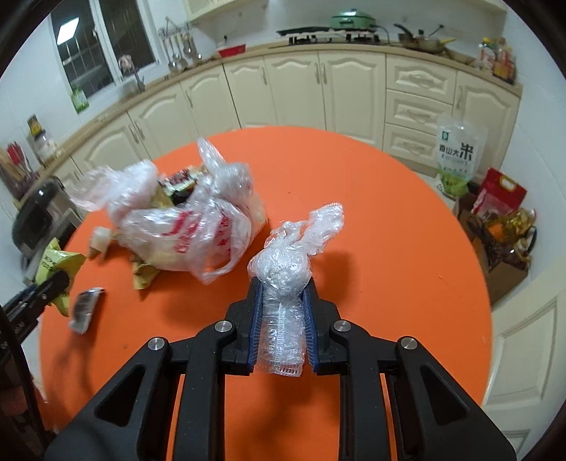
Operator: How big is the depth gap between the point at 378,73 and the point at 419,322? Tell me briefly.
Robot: Approximately 32.0 inches.
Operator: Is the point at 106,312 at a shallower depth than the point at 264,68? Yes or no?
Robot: Yes.
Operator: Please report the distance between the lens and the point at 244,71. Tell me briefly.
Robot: 52.9 inches, roughly.
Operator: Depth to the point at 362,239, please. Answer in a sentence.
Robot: Its depth is about 7.1 inches.
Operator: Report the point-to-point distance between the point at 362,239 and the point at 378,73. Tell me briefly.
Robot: roughly 49.9 inches
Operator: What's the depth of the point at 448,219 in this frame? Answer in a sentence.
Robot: The point at 448,219 sits about 6.9 inches away.
